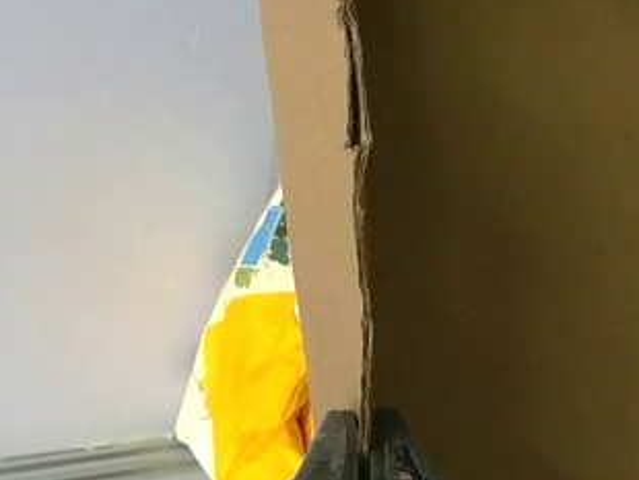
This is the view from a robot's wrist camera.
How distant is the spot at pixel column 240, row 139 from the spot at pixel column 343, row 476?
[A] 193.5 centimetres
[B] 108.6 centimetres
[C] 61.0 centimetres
[C] 61.0 centimetres
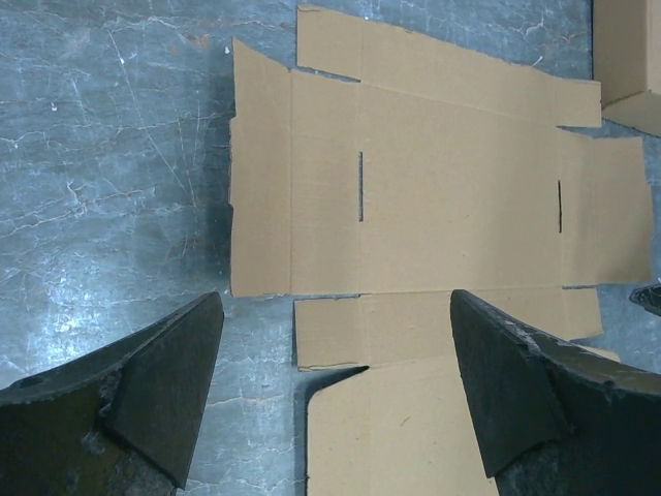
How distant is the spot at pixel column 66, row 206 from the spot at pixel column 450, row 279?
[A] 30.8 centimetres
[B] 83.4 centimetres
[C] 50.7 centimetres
[A] 30.8 centimetres
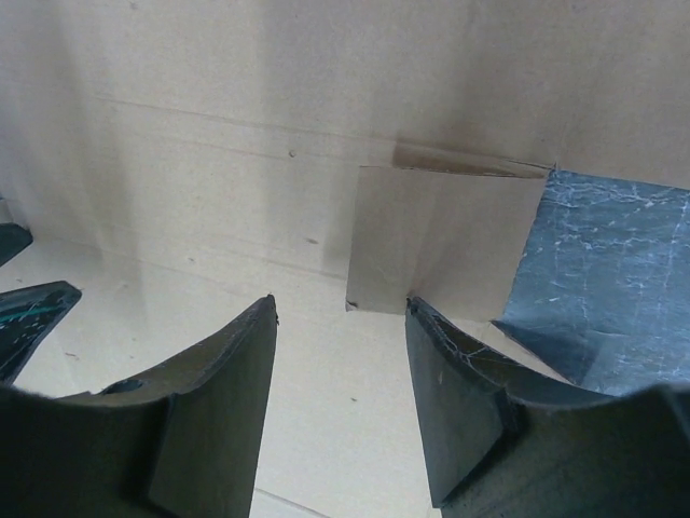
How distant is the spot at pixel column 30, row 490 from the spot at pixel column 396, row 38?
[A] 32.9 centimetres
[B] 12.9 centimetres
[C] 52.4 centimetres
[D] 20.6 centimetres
[B] 12.9 centimetres
